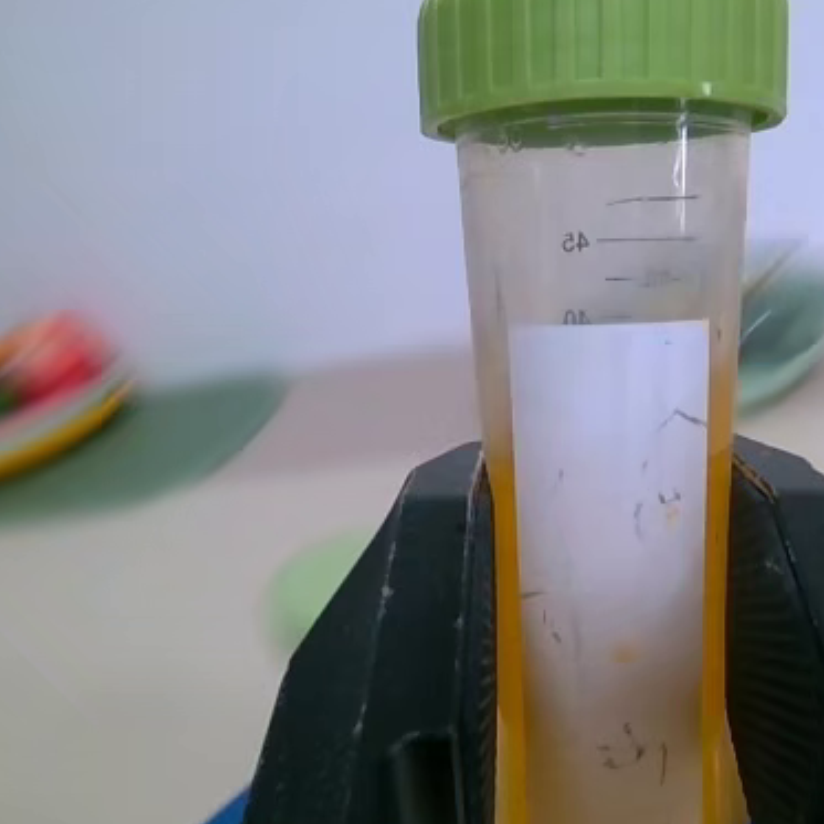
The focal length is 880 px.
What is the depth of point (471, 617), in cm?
7.0
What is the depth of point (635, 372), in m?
0.08
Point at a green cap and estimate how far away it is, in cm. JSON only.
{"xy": [577, 23], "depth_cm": 6.6}
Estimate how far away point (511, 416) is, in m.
0.08
